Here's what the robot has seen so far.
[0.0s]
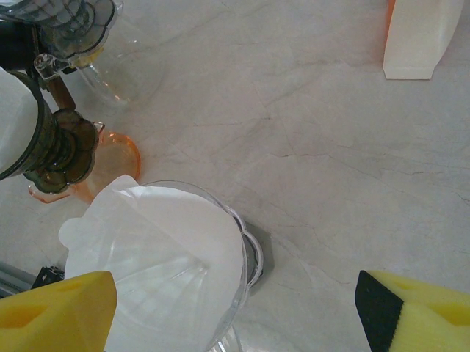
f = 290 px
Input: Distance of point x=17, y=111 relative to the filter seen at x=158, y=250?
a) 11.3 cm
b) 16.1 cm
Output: b) 16.1 cm
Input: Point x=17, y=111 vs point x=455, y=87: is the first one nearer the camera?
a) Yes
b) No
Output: a) Yes
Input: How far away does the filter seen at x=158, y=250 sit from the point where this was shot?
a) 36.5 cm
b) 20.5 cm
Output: b) 20.5 cm
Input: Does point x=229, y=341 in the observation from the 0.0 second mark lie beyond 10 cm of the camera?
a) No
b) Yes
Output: b) Yes
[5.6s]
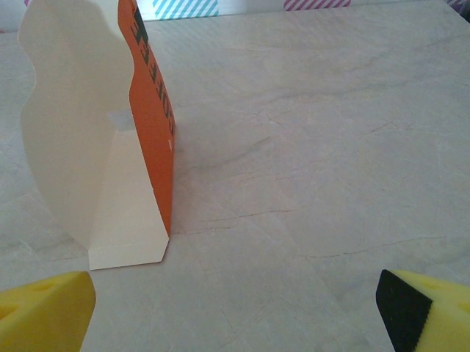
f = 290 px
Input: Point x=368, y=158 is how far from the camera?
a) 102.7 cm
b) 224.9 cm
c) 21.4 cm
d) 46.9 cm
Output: c) 21.4 cm
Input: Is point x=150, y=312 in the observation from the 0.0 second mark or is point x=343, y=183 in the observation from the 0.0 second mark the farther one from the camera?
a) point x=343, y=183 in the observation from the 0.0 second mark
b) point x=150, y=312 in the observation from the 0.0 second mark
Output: a) point x=343, y=183 in the observation from the 0.0 second mark
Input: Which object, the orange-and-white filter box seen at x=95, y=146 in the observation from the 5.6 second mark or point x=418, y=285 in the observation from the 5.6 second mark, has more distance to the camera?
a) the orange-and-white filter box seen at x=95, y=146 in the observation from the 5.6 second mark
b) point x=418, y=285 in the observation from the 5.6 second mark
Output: a) the orange-and-white filter box seen at x=95, y=146 in the observation from the 5.6 second mark
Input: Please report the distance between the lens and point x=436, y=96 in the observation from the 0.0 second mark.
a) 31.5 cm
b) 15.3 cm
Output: a) 31.5 cm
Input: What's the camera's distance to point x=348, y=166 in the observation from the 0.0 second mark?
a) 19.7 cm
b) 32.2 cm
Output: b) 32.2 cm
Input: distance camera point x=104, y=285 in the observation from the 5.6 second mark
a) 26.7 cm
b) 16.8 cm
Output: b) 16.8 cm
